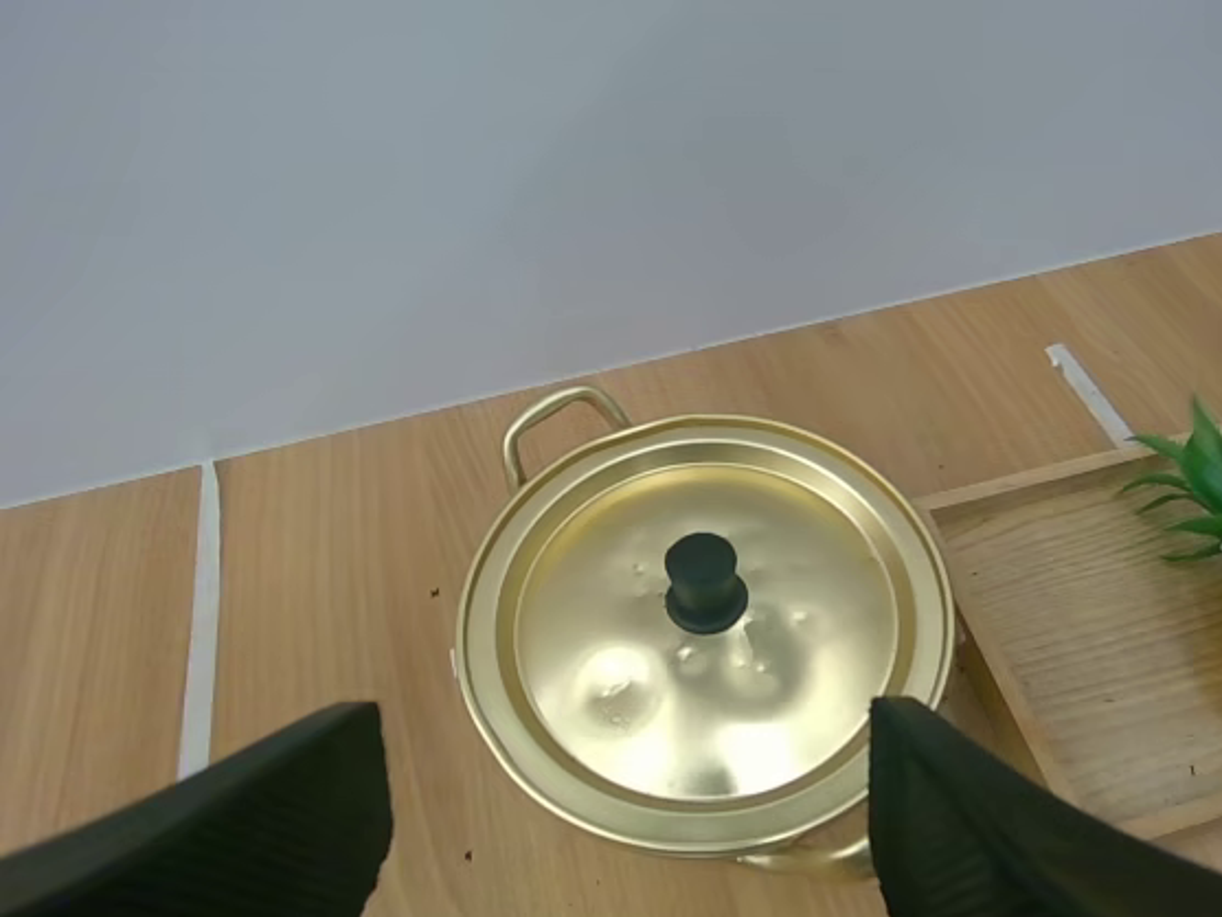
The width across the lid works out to 0.168 metres.
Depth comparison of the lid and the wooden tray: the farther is the wooden tray.
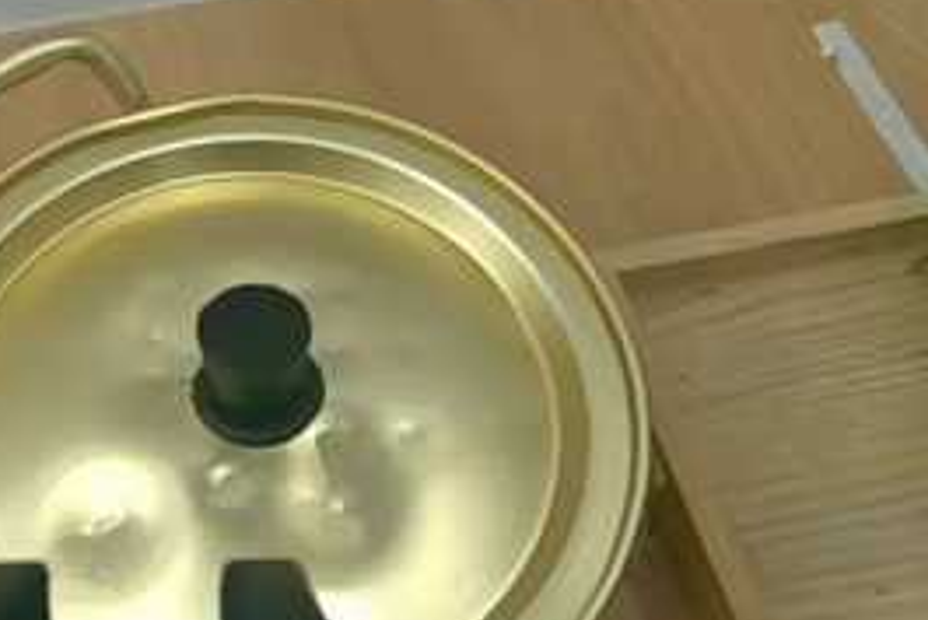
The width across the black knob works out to 0.024 metres.
